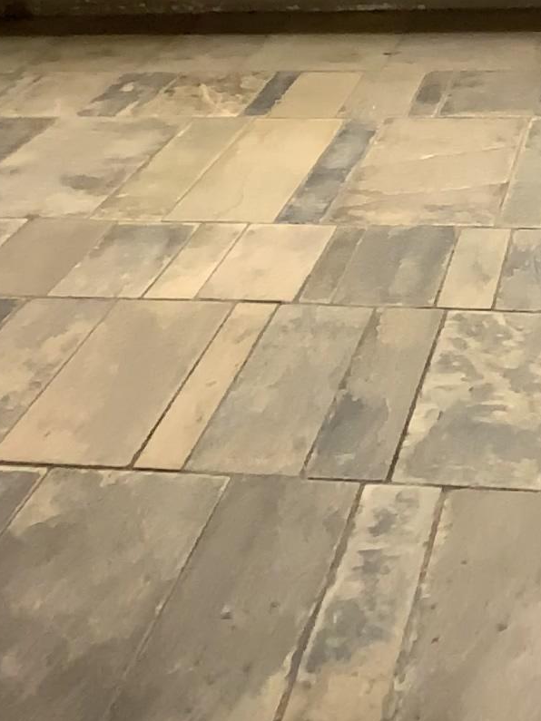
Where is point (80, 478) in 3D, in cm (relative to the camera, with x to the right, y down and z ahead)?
(-22, 13, 174)

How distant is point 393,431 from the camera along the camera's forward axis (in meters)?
1.76

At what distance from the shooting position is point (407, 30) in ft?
11.8

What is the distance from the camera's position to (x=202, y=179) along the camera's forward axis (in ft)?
8.57

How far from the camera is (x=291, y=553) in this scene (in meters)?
1.55

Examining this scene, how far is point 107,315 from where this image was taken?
2.13m

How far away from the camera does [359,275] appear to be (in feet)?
7.14

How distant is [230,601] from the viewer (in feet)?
4.89

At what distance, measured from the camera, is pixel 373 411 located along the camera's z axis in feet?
5.94

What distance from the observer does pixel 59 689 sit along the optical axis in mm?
1399
